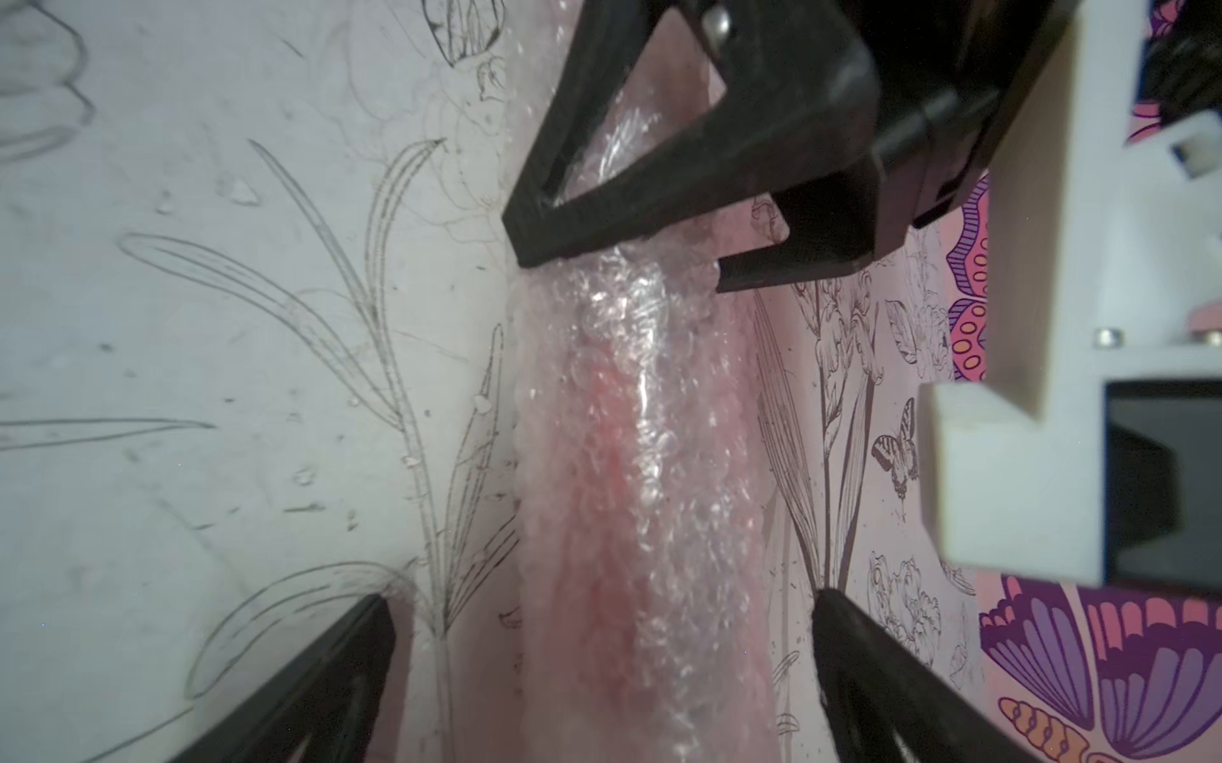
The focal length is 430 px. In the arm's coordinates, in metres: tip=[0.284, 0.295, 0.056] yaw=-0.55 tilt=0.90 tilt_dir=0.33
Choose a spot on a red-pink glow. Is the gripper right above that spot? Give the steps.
Red-pink glow: at (596, 528)
Spot straight below the gripper: (594, 614)
Error right in the picture ≈ 0.001 m
Error up in the picture ≈ 0.018 m
Picture right, in the arm's axes = (cos(yaw), sin(yaw)) = (cos(-0.55), sin(-0.55)) = (0.853, -0.523)
Picture up, in the arm's axes = (-sin(yaw), cos(yaw)) = (0.523, 0.853)
Move = error right × picture right + error up × picture up = 0.001 × (0.853, -0.523) + 0.018 × (0.523, 0.853) = (0.010, 0.015) m
Goal = tip + move = (0.284, 0.295) + (0.010, 0.015) = (0.294, 0.310) m
Distance to move = √(0.010² + 0.015²) = 0.018 m
Lined up (within 0.02 m)? 0.018 < 0.02, so yes
